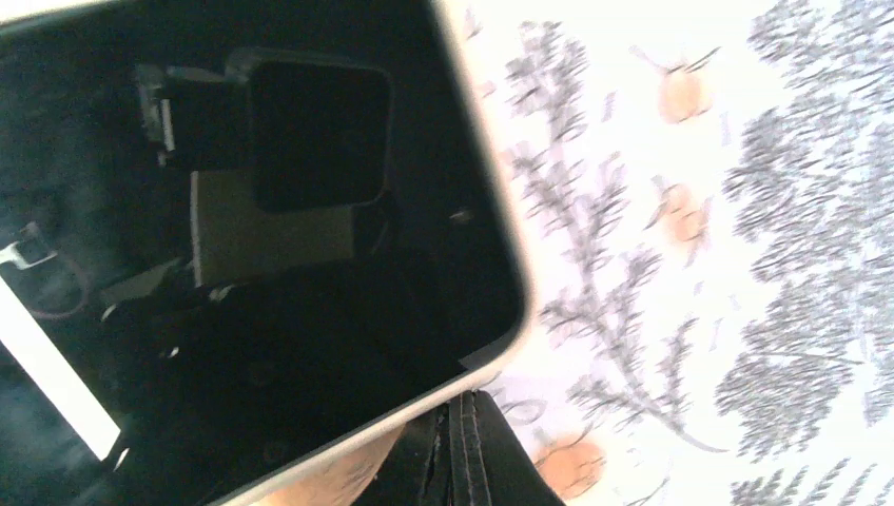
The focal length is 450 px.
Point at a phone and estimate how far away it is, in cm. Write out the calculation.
Location: (264, 241)
Edges: (40, 253), (526, 253)
Size in the image = 526 - 40 = 486 px
Physical size ≈ 8.0 cm
Distance = focal length * physical size / size in the image = 450 * 8.0 / 486 = 7.4 cm
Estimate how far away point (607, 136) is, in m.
0.09
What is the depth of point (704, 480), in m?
0.13
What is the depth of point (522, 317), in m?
0.10
